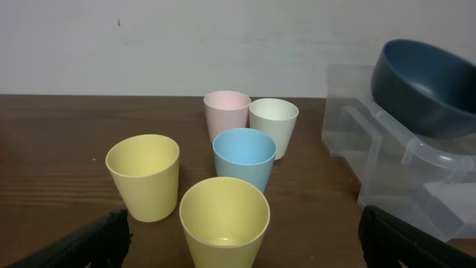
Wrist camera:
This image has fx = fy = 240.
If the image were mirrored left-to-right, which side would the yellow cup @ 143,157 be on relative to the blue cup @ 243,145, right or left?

right

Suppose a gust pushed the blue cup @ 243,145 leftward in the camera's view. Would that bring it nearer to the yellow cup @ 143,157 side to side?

yes

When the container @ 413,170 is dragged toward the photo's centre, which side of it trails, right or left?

right

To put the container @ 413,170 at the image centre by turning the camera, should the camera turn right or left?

right

